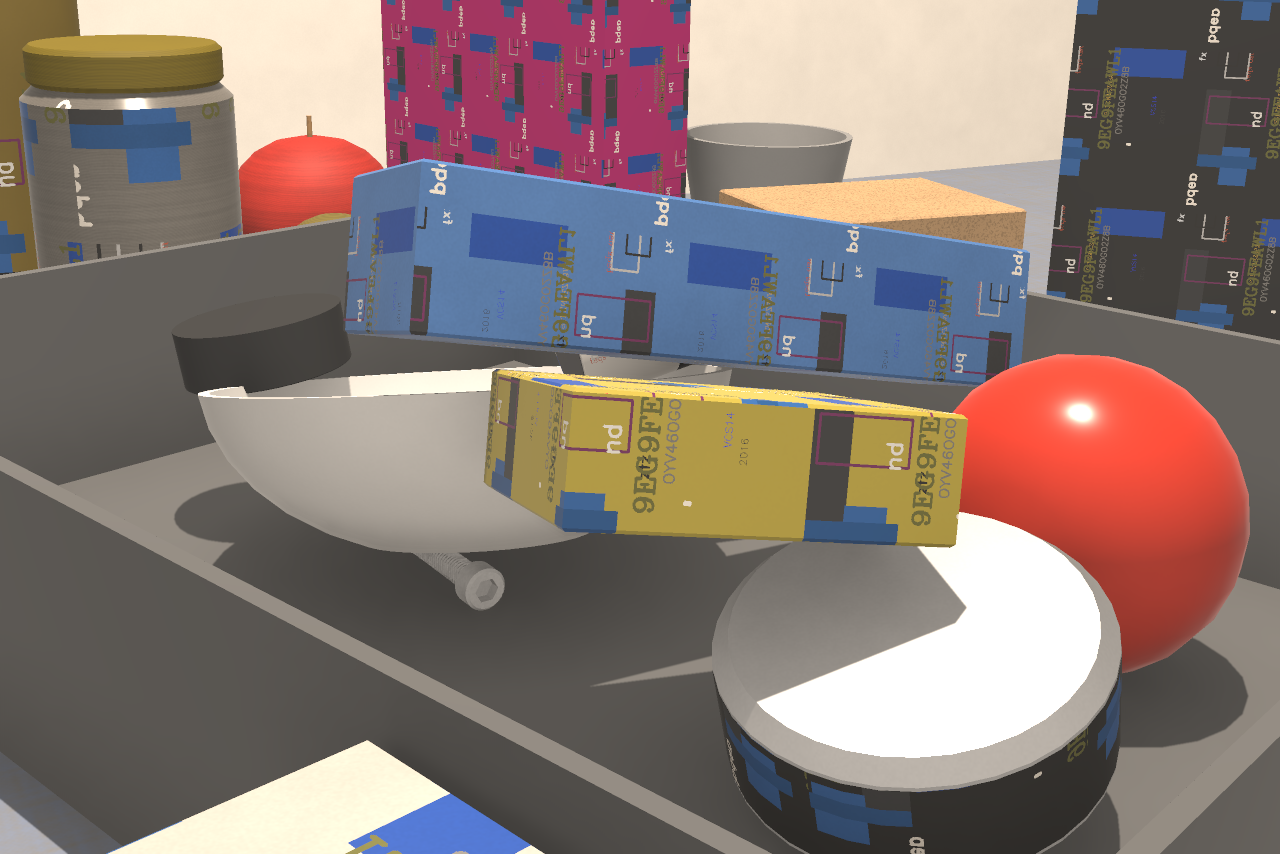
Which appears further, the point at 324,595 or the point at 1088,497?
the point at 324,595

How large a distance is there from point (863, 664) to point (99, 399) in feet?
1.004

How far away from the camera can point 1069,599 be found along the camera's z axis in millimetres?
319

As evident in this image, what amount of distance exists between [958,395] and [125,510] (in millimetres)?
272

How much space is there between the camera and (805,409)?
0.302m

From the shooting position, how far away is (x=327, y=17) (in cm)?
94.7

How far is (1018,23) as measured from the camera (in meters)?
1.233

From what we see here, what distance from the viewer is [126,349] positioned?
51.4 cm

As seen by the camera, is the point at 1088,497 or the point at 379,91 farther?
the point at 379,91

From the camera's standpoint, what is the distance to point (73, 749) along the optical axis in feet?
1.075

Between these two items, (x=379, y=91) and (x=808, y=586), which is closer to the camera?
(x=808, y=586)

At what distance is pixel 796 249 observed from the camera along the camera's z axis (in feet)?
1.287

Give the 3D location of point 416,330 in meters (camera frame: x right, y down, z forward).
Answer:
(-0.050, -0.022, 0.342)

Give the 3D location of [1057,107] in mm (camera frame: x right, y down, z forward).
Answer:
(350, -268, 1282)

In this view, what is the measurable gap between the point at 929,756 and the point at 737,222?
0.150 m

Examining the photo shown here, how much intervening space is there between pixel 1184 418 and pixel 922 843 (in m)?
0.129

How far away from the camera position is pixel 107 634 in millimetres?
303
